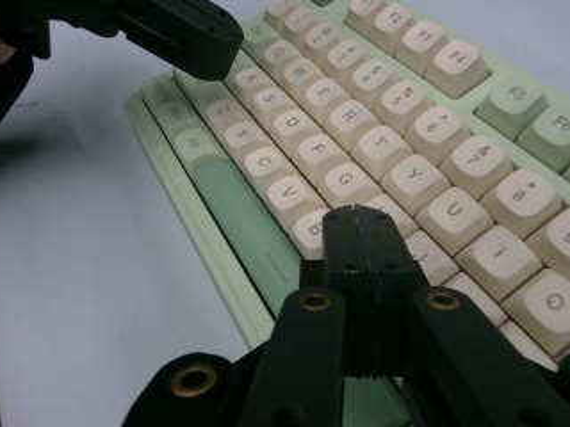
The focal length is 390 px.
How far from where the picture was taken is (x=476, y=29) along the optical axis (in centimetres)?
20.5

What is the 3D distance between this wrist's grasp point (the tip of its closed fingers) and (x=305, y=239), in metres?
0.022

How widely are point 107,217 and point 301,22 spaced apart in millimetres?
134

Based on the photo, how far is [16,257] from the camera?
0.198m

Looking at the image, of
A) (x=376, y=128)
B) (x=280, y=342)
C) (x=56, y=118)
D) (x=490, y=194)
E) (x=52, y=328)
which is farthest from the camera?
(x=56, y=118)

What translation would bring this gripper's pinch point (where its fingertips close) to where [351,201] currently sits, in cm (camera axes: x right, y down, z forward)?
(0.4, -1.0, 2.1)

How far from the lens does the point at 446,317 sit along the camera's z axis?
0.199ft

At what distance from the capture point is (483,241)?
0.364 ft

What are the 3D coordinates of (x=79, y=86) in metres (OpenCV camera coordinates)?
(-0.134, -0.084, 0.266)

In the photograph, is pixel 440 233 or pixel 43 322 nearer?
pixel 440 233

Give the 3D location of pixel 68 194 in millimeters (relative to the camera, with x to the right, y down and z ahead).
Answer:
(-112, -10, 212)

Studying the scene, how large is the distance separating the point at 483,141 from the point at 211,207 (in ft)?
0.331

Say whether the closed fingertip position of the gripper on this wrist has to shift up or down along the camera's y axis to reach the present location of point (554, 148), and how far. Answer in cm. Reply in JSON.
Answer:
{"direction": "up", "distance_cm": 2.7}

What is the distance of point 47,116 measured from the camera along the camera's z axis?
0.255 meters

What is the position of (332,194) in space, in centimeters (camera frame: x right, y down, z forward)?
(1.7, -0.7, 13.6)

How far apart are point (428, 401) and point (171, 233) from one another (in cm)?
14.4

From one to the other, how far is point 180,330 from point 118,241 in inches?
2.31

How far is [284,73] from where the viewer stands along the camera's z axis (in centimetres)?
17.6

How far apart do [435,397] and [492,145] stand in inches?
3.69

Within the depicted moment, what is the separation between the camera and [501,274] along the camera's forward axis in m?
0.105

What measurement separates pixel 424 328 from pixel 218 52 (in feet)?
0.415

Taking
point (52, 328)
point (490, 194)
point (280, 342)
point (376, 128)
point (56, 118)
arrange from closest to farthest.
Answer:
point (280, 342), point (490, 194), point (376, 128), point (52, 328), point (56, 118)

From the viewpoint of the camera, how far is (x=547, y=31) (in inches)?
7.52

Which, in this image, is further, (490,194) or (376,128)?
(376,128)

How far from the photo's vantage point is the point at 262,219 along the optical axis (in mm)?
140

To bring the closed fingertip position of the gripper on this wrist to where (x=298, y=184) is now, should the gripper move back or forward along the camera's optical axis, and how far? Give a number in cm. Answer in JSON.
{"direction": "forward", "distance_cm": 3.1}

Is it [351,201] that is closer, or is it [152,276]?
[351,201]
